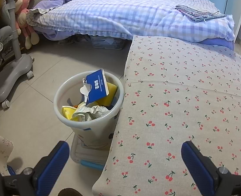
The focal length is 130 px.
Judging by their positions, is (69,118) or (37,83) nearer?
(69,118)

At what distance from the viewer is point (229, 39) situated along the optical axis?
1.331 feet

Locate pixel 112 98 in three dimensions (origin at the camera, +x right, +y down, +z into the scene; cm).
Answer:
(-2.1, 0.1, 33.5)

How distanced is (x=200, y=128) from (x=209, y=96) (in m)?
0.109

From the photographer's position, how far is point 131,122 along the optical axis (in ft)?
0.882

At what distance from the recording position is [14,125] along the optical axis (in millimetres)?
624

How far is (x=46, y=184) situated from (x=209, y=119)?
31.1cm

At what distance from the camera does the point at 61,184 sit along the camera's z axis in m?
0.432

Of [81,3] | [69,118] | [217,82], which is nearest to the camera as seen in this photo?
[69,118]

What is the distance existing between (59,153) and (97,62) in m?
0.944

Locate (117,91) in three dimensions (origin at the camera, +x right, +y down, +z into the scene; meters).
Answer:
(-0.007, -0.017, 0.343)

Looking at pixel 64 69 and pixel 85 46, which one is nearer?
pixel 64 69

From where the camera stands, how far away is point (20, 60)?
0.915m

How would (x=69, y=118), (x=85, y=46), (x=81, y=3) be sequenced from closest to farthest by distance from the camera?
(x=69, y=118), (x=81, y=3), (x=85, y=46)

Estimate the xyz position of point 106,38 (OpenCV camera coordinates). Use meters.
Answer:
(-0.112, -0.484, 1.017)

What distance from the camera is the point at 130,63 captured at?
41.2 centimetres

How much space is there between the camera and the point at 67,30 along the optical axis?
2.996 ft

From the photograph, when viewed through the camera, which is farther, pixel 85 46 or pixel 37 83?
pixel 85 46

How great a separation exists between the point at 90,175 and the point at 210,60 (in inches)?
25.59

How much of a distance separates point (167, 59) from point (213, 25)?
29.9 cm

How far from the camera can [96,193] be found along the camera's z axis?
19.1 cm

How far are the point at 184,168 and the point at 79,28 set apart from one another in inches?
37.27

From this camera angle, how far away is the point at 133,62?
41.1 cm
